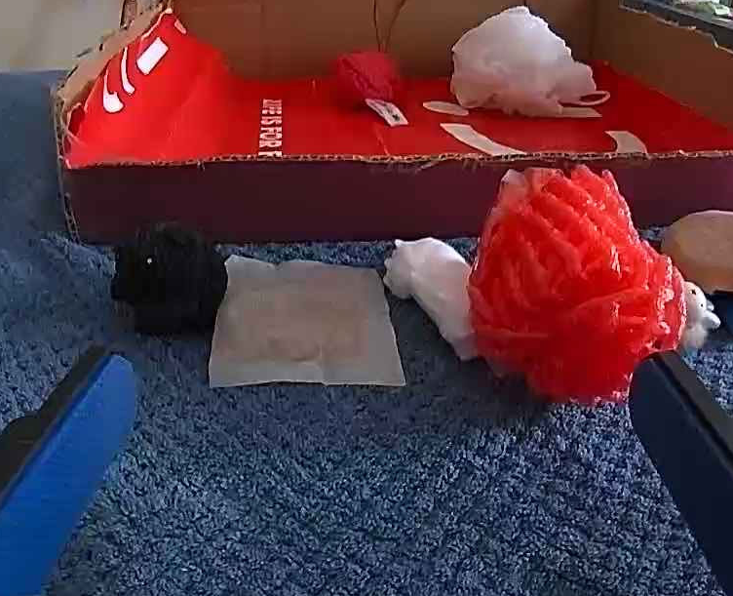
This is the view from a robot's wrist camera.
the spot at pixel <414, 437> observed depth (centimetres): 16
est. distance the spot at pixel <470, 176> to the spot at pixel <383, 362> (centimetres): 8
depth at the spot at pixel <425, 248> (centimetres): 21
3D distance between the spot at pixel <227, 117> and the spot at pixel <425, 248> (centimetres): 20
